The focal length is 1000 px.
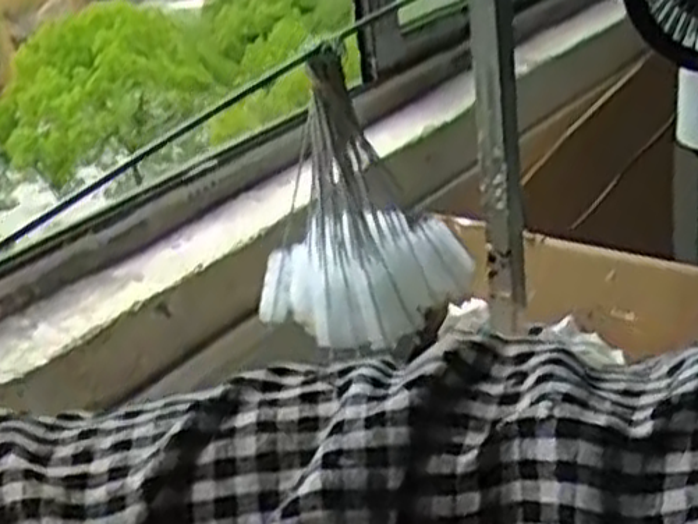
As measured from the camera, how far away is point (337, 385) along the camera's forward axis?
27.6cm

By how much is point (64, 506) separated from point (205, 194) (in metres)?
0.675

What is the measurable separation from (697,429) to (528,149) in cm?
103.5

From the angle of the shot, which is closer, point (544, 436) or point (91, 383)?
point (544, 436)

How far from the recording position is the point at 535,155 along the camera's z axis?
1235 mm

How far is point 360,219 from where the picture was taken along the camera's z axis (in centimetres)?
64.7

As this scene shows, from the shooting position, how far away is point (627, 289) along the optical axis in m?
0.924

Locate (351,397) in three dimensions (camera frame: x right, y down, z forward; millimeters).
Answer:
(1, 36, 263)

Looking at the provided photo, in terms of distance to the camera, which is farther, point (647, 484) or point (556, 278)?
point (556, 278)

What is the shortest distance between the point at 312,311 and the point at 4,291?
27.8cm

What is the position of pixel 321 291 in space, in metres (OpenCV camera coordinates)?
(-0.018, 0.020, 0.658)

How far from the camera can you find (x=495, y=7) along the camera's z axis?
2.366ft

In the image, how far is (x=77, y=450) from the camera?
270 millimetres

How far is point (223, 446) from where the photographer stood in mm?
261

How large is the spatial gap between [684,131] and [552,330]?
26.1 centimetres

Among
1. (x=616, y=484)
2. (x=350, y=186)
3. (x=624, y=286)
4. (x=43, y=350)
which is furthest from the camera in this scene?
(x=624, y=286)

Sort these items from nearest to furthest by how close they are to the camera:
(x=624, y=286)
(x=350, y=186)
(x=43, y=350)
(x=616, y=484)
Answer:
(x=616, y=484)
(x=350, y=186)
(x=43, y=350)
(x=624, y=286)

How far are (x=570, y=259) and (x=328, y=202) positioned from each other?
1.184 feet

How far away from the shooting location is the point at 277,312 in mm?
690

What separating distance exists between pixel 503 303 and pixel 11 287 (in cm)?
40.6

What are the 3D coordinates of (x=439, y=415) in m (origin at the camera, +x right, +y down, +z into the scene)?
(0.023, 0.040, 0.258)

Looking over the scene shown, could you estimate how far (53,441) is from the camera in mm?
274

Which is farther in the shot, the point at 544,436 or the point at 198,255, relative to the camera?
the point at 198,255
